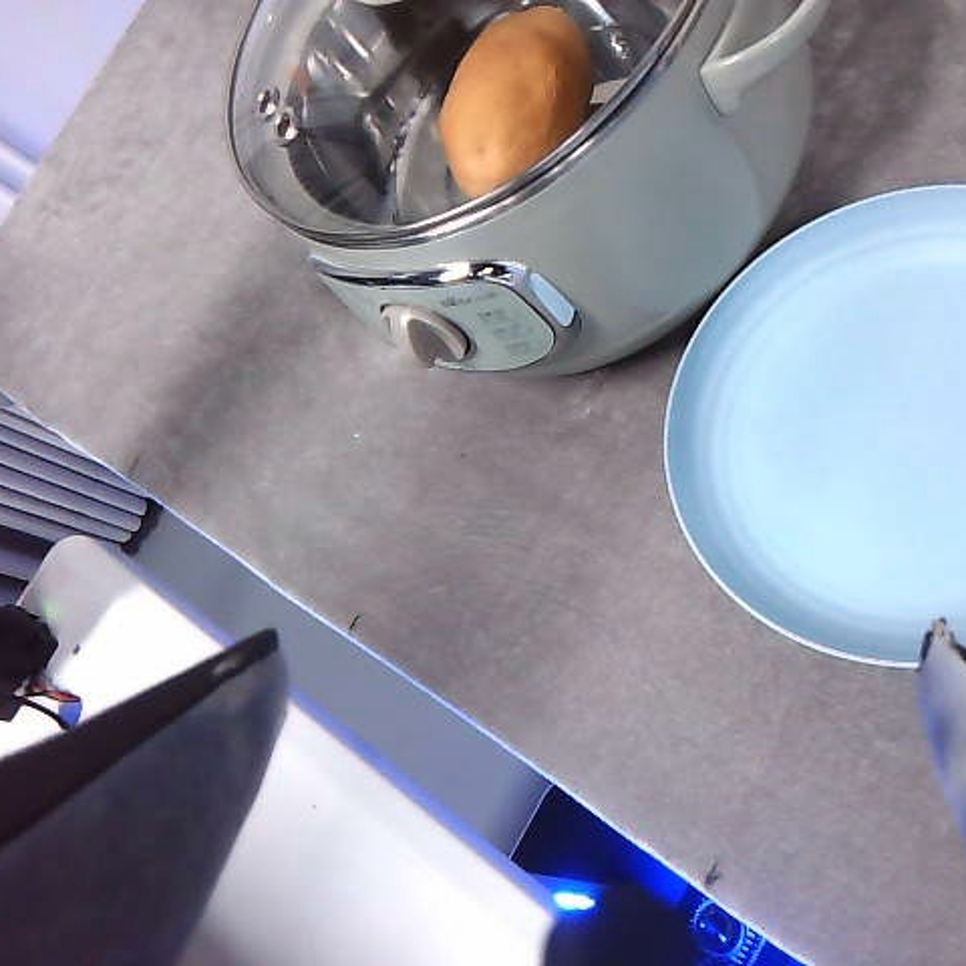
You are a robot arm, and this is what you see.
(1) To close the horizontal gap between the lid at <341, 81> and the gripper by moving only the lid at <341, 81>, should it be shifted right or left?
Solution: right
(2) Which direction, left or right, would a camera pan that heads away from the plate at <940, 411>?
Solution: left
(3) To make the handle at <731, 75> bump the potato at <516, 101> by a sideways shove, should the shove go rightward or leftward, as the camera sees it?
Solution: leftward
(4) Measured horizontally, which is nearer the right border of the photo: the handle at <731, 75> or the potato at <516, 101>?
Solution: the handle
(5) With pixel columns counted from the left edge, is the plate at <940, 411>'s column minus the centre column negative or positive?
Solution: positive
